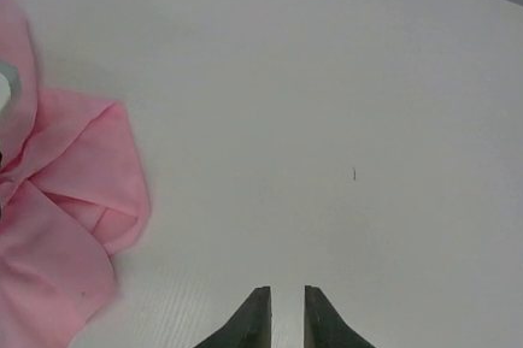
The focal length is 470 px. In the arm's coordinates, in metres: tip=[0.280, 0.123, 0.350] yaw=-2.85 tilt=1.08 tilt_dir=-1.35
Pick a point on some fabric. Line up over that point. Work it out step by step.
Fabric: pixel (69, 183)
Where the gripper would land: (242, 322)
Error right in the image ≈ -0.175 m
Error up in the image ≈ 0.135 m
Image right, in the arm's axes = (cos(yaw), sin(yaw)) = (cos(-2.85), sin(-2.85)) = (-0.958, -0.287)
Image up, in the arm's axes = (-sin(yaw), cos(yaw)) = (0.287, -0.958)
Move = error right · image right + error up · image up = -0.175 · (-0.958, -0.287) + 0.135 · (0.287, -0.958) = (0.206, -0.079) m
Goal = tip + move = (0.280, 0.123) + (0.206, -0.079) = (0.486, 0.044) m
Distance to move = √(0.206² + (-0.079)²) = 0.221 m
Already lined up (within 0.02 m)? 0.221 ≥ 0.02, so no
